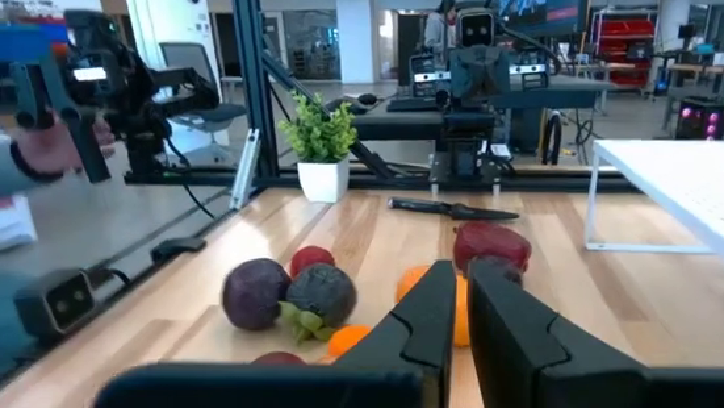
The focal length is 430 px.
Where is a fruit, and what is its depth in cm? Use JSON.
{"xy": [255, 287], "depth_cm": 37.4}
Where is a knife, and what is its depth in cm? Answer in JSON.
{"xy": [463, 213], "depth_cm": 62.6}
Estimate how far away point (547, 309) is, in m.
0.077
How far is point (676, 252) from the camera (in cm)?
53.1
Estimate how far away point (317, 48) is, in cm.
470.3
